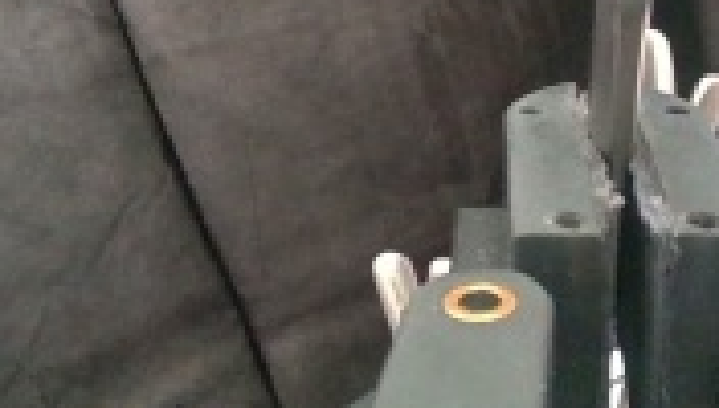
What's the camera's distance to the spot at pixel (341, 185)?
Roughly 122.5 centimeters
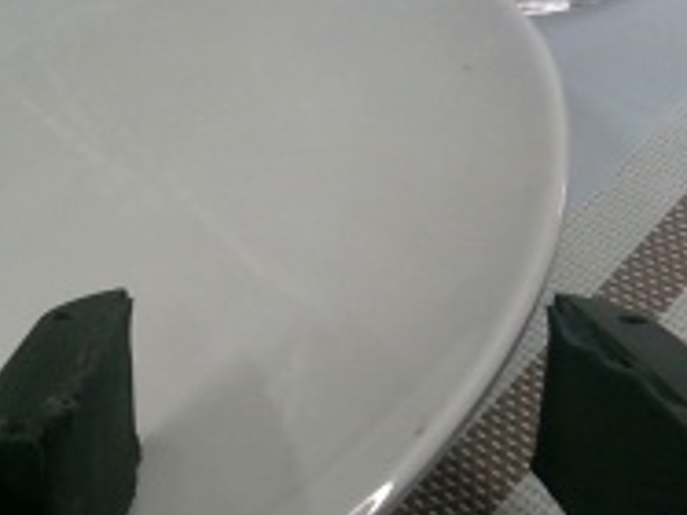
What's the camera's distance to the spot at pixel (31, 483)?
Roughly 6.3 centimeters
